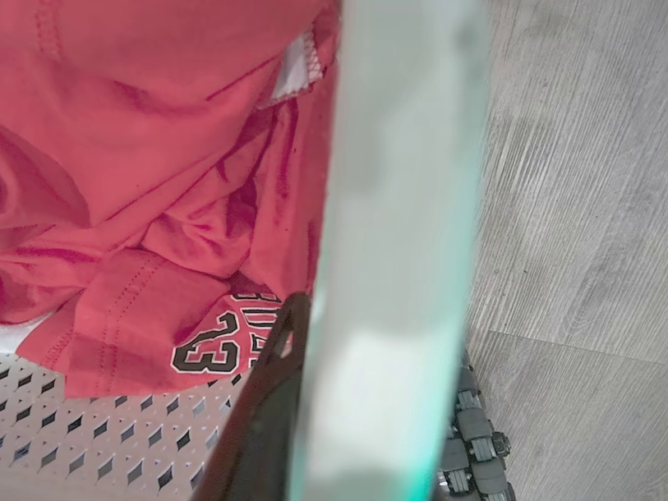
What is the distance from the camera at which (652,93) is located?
13.60 inches

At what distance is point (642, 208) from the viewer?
1.231 feet

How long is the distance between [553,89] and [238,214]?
0.31 m

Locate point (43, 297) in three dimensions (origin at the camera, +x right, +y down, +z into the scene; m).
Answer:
(-0.137, 0.023, 0.184)

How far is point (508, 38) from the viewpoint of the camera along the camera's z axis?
340 mm

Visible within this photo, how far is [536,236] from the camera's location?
1.278 feet

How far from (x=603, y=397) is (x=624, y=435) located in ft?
0.19

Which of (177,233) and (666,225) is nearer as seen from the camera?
(177,233)

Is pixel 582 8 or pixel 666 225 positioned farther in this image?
pixel 666 225

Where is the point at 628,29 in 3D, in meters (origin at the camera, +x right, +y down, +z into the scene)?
(0.243, -0.183, 0.332)

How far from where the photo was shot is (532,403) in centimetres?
45.0

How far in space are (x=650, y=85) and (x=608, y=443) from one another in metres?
0.37

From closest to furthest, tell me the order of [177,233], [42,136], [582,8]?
[42,136], [177,233], [582,8]

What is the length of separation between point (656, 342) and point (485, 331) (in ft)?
0.55

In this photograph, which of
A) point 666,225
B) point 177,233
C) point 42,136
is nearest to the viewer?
point 42,136

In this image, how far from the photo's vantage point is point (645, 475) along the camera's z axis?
471 mm

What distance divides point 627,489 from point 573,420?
12.2 cm

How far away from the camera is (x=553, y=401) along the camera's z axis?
0.45m

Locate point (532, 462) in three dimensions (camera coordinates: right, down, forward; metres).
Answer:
(0.225, 0.242, 0.475)

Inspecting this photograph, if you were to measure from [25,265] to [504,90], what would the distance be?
368 mm

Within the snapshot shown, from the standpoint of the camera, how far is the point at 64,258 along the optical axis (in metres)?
0.17

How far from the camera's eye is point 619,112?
353 millimetres
